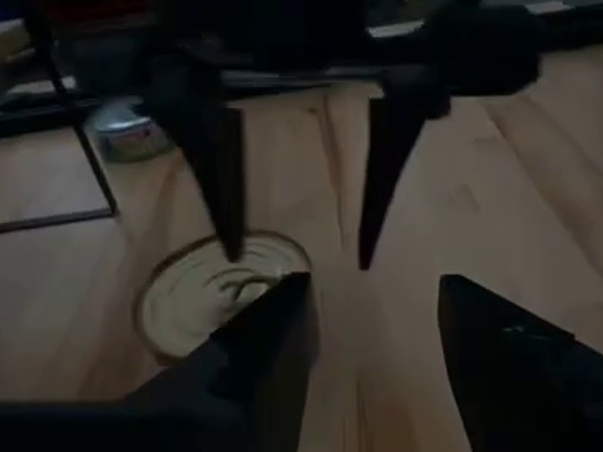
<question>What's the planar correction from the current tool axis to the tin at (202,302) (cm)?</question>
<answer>Left by 8.7 cm; down by 9.8 cm</answer>
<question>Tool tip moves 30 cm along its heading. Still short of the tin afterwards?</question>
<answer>No</answer>
